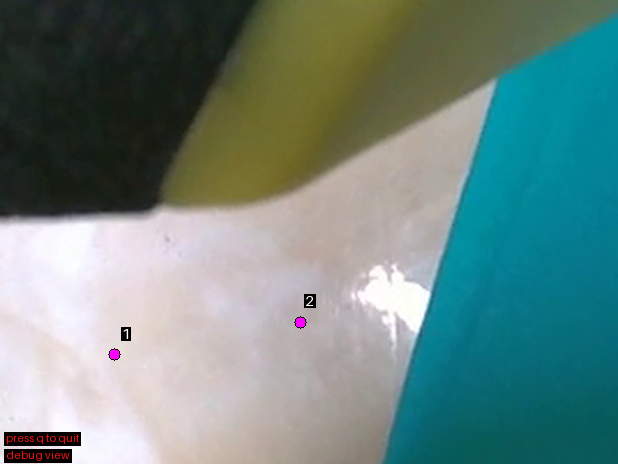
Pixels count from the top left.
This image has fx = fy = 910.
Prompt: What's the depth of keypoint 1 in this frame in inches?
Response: 4.1 in.

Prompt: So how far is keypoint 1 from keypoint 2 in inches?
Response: 1.1 in.

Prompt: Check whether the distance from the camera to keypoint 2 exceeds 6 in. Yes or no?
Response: No.

